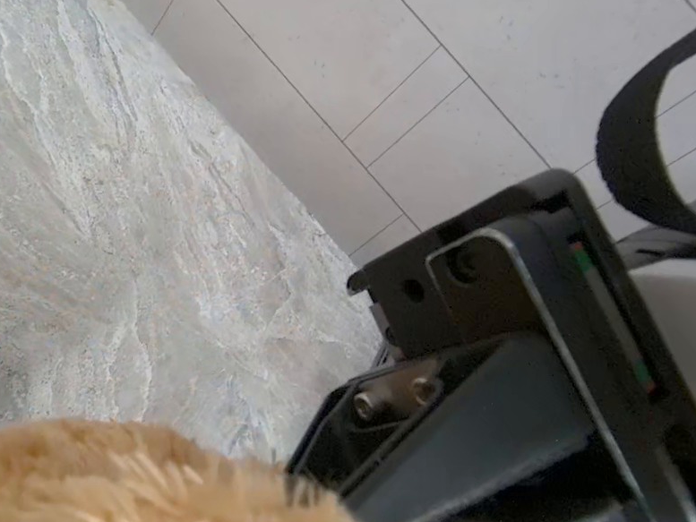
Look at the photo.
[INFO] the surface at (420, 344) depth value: 169 millimeters
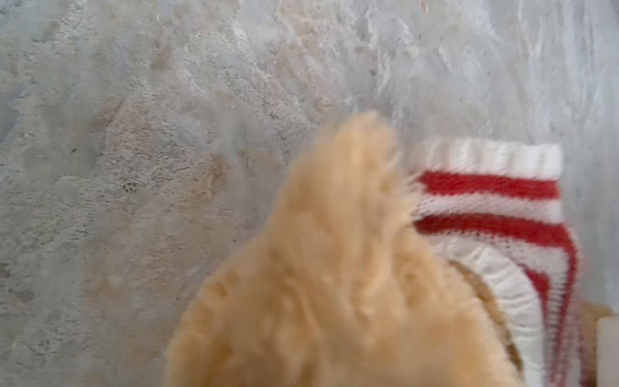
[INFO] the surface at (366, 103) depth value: 302 millimeters
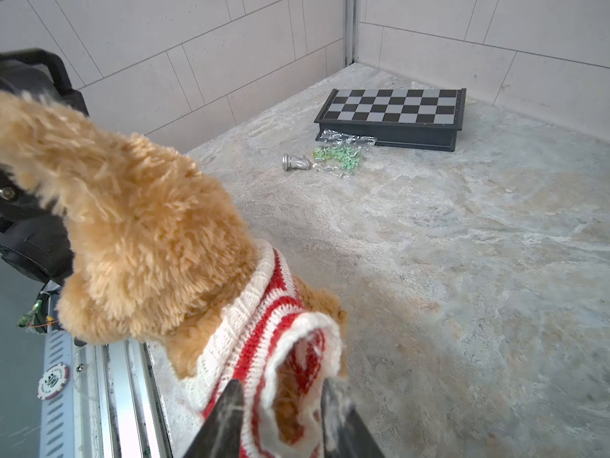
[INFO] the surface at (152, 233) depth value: 98 millimeters
